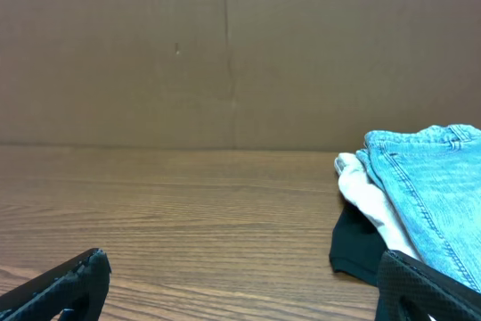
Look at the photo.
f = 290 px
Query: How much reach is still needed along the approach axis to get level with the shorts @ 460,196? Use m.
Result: Approximately 0.204m.
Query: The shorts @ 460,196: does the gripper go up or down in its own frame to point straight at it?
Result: Down.
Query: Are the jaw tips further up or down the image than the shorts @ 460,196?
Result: Down.
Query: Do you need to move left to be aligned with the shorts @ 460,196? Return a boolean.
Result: False
